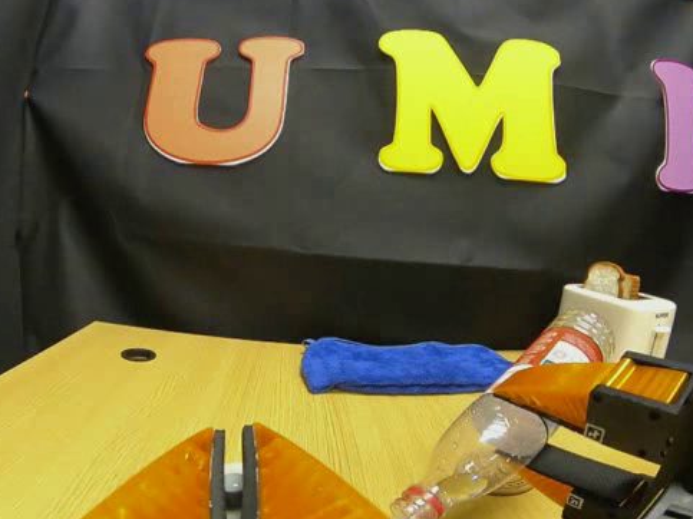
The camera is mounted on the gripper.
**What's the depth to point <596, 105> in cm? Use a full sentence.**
The range from the camera to point <596, 105> is 73.6 centimetres.

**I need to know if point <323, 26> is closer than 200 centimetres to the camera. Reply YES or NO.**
YES

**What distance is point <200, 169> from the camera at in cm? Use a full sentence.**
In camera coordinates, point <200, 169> has a depth of 75.8 centimetres.

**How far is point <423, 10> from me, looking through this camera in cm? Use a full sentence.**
The z-distance from the camera to point <423, 10> is 74.8 centimetres.

